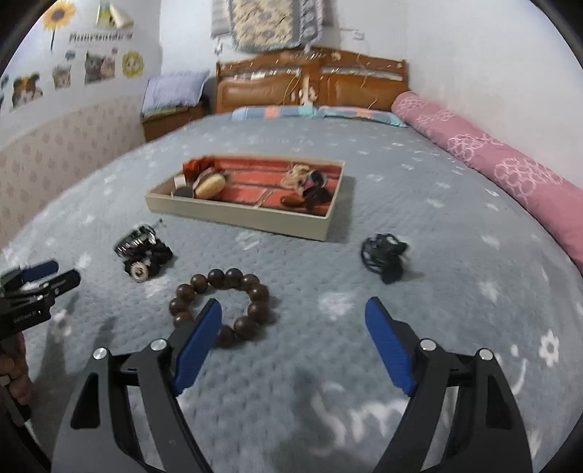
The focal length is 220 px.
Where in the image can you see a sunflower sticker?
[58,16]

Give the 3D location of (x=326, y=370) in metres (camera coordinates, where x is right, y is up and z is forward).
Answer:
(0.025, -0.098, 0.144)

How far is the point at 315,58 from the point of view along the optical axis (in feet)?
4.94

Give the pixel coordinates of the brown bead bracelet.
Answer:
(222, 305)

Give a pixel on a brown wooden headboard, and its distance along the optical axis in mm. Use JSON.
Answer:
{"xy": [310, 80], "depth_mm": 1583}

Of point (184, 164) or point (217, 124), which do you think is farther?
point (217, 124)

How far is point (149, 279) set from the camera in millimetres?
224

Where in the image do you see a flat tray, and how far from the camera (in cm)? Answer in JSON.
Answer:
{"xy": [237, 213], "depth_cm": 29.6}

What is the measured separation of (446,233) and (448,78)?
1.41 meters

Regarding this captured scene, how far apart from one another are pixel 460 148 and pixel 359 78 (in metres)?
1.32

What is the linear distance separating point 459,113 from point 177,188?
1.45 m

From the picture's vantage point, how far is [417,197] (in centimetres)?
38.0

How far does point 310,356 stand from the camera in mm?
154

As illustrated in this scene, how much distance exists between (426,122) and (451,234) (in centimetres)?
113.7

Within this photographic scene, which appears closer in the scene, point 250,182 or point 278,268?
point 278,268

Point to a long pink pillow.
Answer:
(491, 156)

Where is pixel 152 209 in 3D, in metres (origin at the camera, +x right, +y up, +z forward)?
(-0.257, 0.054, 0.353)

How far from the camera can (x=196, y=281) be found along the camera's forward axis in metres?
0.21

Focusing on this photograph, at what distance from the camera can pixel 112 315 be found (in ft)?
0.56

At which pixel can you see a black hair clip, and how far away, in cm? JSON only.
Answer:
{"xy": [383, 252], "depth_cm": 21.4}

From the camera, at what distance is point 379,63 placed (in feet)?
4.74

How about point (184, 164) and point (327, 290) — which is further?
point (184, 164)

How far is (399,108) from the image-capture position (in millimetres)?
1368
